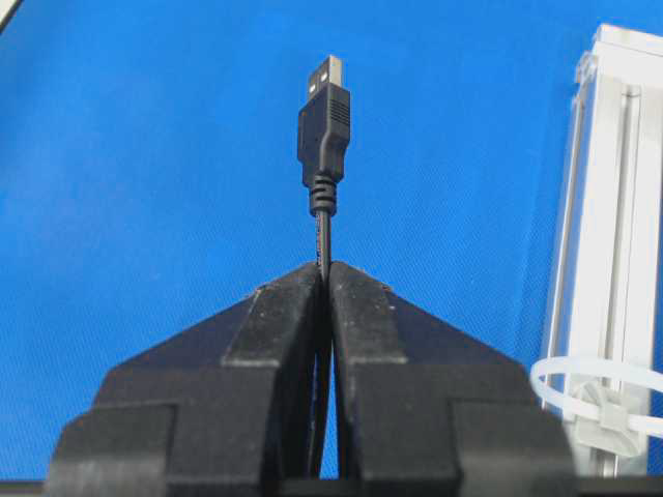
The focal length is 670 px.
From this vantage point, how far off is point <491, 477>?
(A) 125 mm
(B) 34 mm
(C) 65 mm
(D) 18 mm
Answer: (C)
From this vantage point, how far off is point <419, 118>?
(A) 300 mm
(B) 1157 mm
(C) 153 mm
(D) 589 mm
Answer: (A)
From this vantage point, how far off is point <257, 31>?
(A) 2409 mm
(B) 627 mm
(C) 1229 mm
(D) 320 mm
Answer: (D)
From this vantage point, how far off is point <356, 332>?
(A) 98 mm
(B) 172 mm
Answer: (A)
From this vantage point, how far off is point <89, 255>?
(A) 139 mm
(B) 263 mm
Answer: (B)
From this vantage point, how far off is point <97, 441>?
(A) 97 mm
(B) 67 mm
Answer: (B)
How far away does point <643, 33> sit from the point where this was shot?
(A) 610 mm
(B) 294 mm
Answer: (B)
Could you work out the distance between point <257, 31> and point <419, 118>?
(A) 164 mm
(B) 89 mm
Answer: (B)
